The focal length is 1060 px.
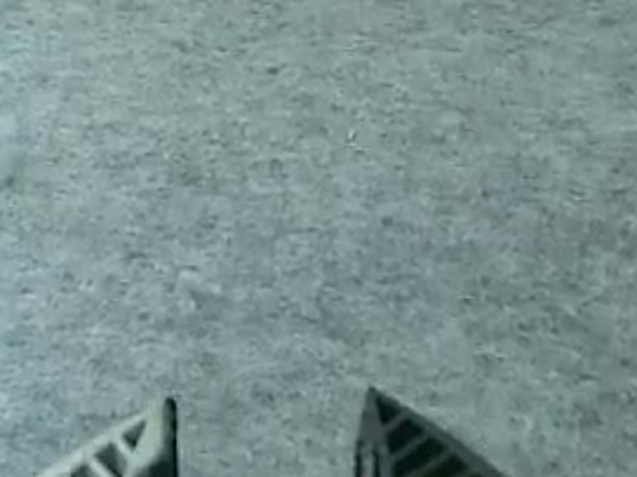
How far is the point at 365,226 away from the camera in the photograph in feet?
1.15

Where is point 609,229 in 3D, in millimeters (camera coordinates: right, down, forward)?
(100, -3, 365)

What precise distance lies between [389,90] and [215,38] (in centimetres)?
7.4

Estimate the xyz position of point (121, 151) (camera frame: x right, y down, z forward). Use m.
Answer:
(-0.069, -0.030, 0.369)

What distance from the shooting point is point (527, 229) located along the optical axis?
0.36 m

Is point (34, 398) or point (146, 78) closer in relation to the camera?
point (34, 398)

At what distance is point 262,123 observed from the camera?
38.7cm

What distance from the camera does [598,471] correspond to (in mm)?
294

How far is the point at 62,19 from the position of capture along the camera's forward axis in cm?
42.5

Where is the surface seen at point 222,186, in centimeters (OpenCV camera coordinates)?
(-3.3, -1.8, 36.0)

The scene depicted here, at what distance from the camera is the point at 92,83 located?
39.7cm

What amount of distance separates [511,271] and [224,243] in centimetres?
9.4

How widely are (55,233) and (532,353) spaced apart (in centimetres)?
15.5

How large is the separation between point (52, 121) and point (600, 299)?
200 millimetres

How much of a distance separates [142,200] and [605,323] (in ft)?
0.51

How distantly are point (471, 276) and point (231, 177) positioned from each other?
8.8 centimetres

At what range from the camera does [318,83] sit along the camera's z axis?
40.8 cm

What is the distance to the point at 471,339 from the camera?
0.32 meters

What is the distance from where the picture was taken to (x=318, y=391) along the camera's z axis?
299 millimetres
